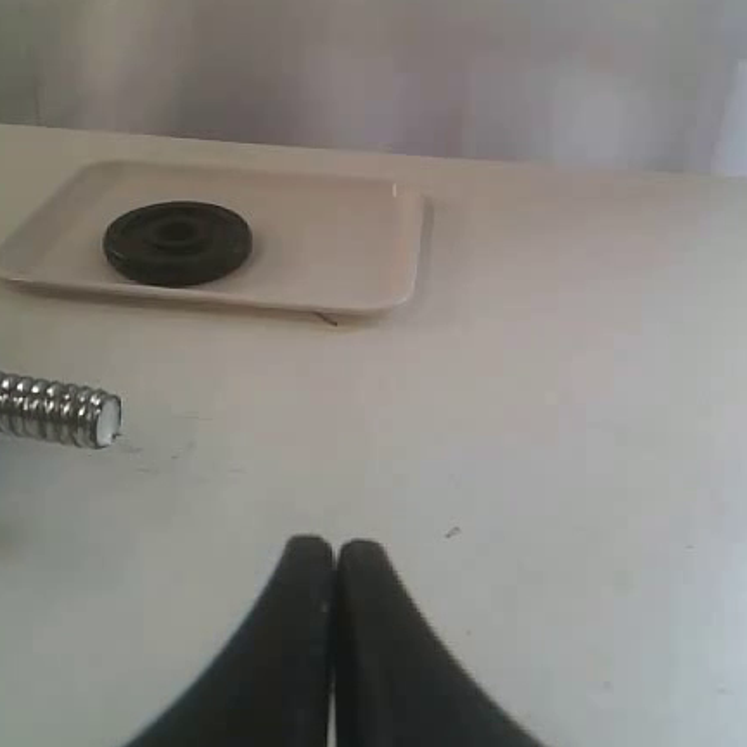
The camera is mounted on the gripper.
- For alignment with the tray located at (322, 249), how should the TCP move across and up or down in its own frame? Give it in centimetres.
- 0.3 centimetres to the left / 5.2 centimetres down.
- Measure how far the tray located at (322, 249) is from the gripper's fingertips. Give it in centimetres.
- Approximately 44.6 centimetres.
